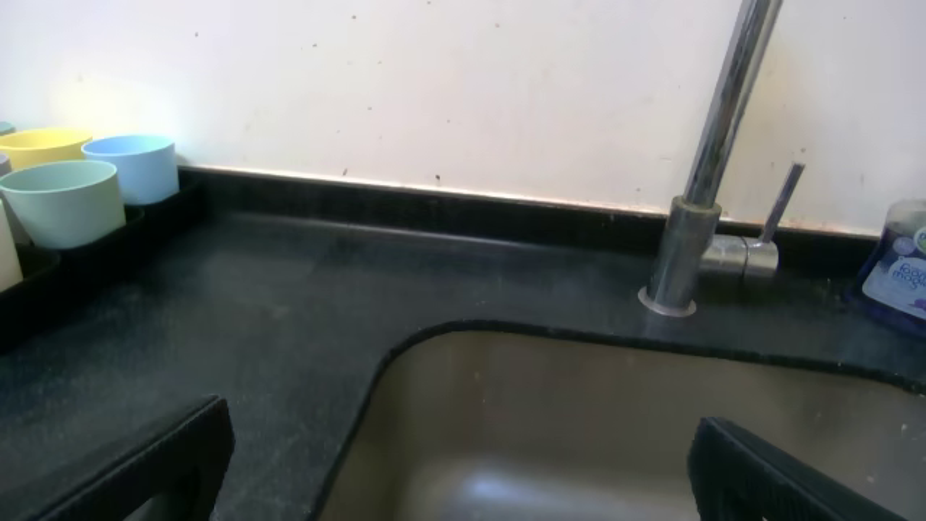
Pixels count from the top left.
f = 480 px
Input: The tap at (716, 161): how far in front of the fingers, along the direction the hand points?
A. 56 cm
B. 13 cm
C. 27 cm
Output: C
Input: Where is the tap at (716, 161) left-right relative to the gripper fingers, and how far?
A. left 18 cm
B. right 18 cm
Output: B
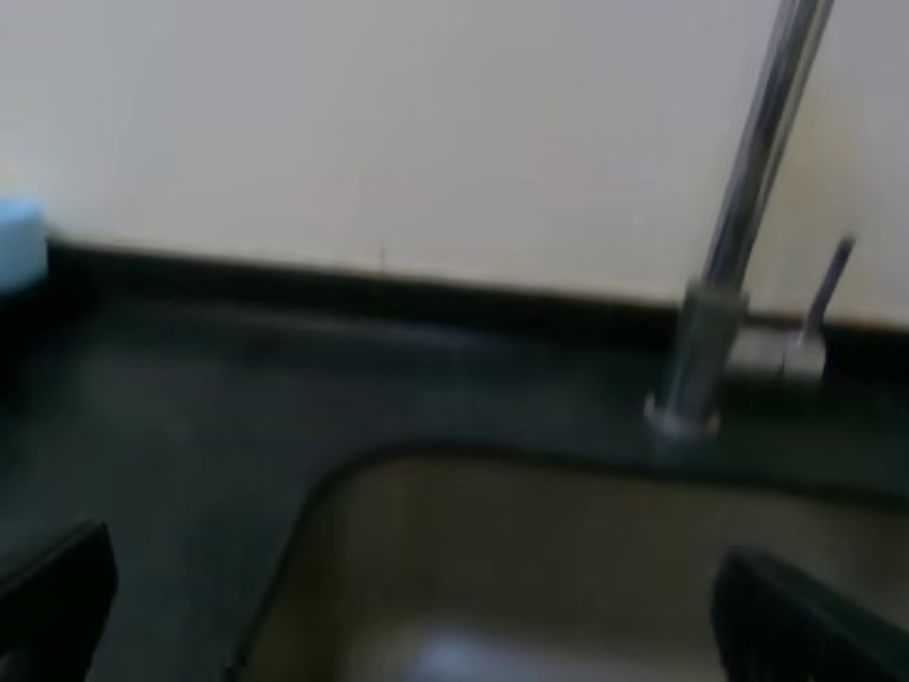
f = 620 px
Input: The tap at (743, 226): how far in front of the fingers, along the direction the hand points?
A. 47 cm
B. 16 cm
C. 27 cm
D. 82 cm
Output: C
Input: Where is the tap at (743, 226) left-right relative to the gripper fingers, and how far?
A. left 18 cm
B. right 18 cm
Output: B
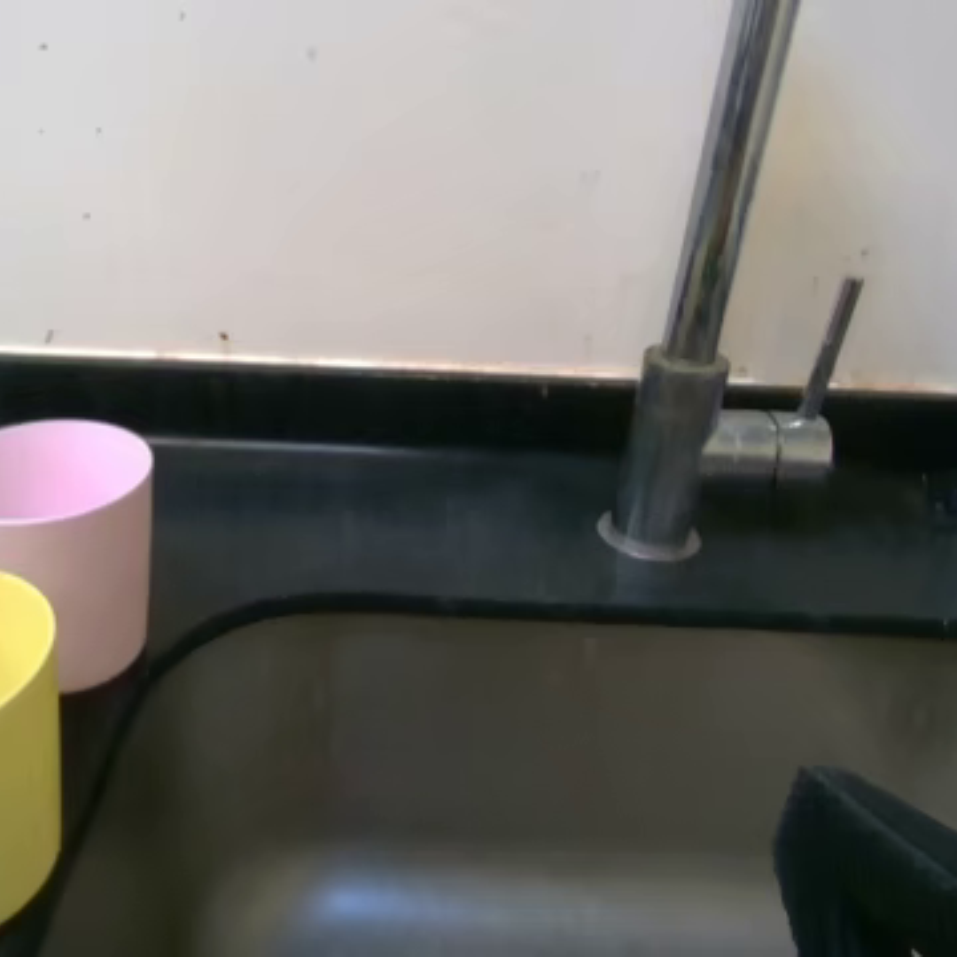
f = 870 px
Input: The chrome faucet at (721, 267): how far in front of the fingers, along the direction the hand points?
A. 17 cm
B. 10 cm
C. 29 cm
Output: C
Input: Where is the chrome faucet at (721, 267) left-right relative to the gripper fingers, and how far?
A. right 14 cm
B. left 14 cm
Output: A
